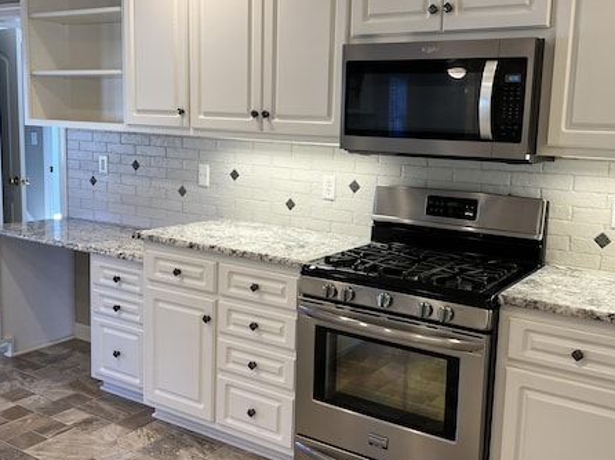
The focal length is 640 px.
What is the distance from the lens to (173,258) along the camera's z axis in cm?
293

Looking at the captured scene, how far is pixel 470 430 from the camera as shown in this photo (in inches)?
84.7

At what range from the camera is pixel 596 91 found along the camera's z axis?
2131 mm

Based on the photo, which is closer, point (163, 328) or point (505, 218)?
point (505, 218)

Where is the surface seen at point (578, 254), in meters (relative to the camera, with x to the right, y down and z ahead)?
(1.07, 0.10, 2.50)

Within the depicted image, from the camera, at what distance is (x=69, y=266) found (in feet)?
13.8

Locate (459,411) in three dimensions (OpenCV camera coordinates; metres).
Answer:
(0.51, 0.61, 2.16)

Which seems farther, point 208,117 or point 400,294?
point 208,117

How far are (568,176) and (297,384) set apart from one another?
135cm

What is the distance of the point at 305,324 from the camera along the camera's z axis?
249 centimetres

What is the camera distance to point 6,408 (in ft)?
11.0

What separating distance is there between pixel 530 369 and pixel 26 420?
2.43 meters

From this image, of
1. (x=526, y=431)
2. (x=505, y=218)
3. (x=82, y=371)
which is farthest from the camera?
(x=82, y=371)

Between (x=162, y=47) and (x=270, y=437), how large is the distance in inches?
74.9

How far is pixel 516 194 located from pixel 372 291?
787 mm

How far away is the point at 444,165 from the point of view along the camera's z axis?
2748 millimetres

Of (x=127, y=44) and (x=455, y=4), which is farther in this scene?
(x=127, y=44)

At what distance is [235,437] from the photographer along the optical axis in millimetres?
2949

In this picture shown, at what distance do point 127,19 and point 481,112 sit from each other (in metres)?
1.95

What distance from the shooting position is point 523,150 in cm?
220

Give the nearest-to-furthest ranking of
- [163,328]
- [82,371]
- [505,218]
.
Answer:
[505,218], [163,328], [82,371]

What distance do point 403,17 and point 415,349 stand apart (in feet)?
4.11

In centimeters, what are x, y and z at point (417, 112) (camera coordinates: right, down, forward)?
(42, -45, 242)
